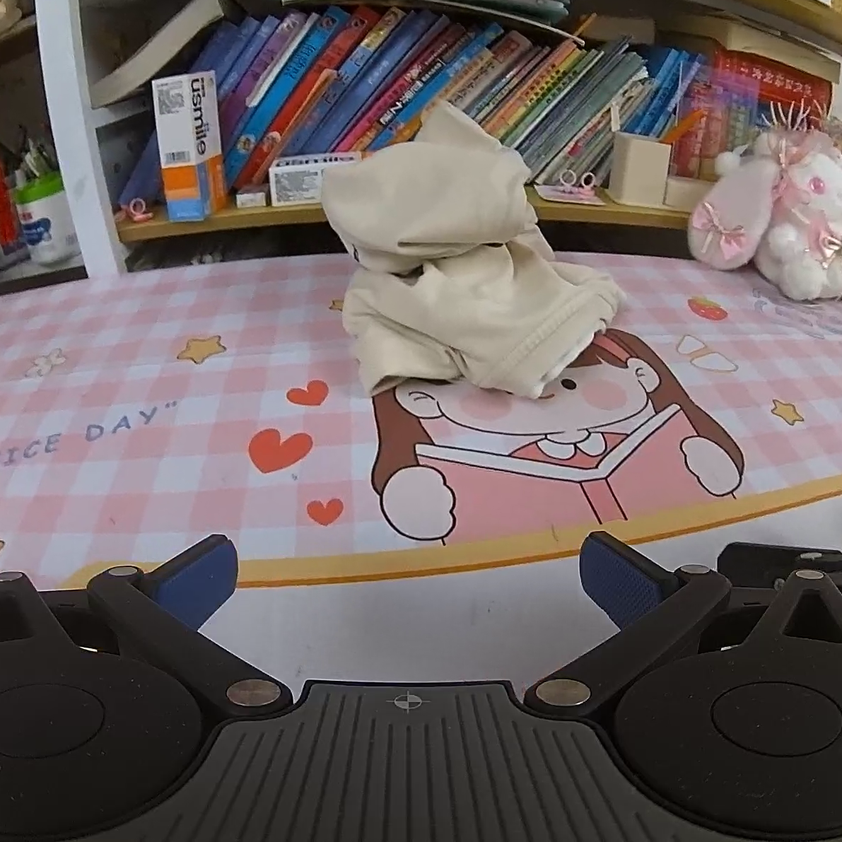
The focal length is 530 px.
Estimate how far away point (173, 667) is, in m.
0.063
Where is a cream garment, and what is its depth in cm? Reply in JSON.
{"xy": [457, 277], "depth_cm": 29.6}
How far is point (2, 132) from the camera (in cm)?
51.0
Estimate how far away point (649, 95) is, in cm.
45.7
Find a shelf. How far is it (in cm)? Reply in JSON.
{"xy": [240, 224], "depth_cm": 46.7}
